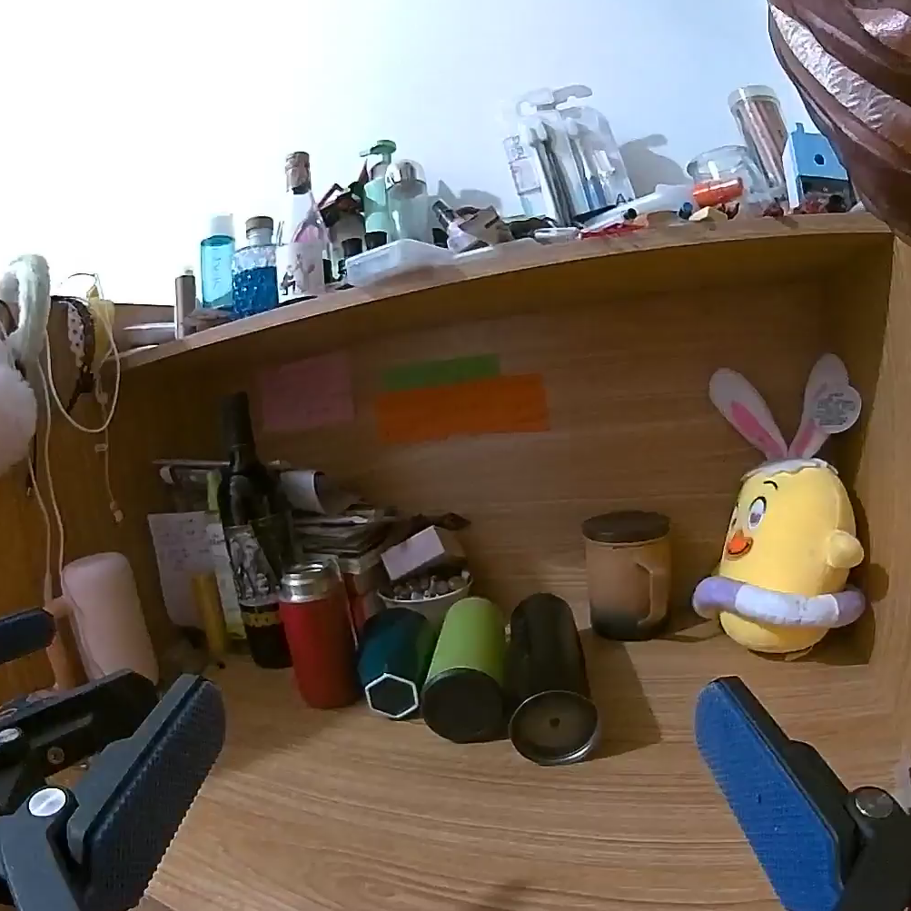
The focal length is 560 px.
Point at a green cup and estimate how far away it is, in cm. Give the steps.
Location: (465, 708)
Opposite edges: (429, 669), (503, 669)
Size in the image = 503 − 429 = 74 px
Real size ≈ 5.7 cm
Depth = focal length × real size / size in the image = 560 × 5.7 / 74 = 43.1 cm
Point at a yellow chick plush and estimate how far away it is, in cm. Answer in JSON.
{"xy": [777, 589], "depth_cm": 40.6}
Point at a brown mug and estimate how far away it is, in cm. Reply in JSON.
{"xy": [627, 548], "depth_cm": 51.6}
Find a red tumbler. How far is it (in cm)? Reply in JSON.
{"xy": [313, 597], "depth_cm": 46.8}
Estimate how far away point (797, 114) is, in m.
0.39
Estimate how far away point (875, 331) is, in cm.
33.8
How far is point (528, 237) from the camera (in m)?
0.38
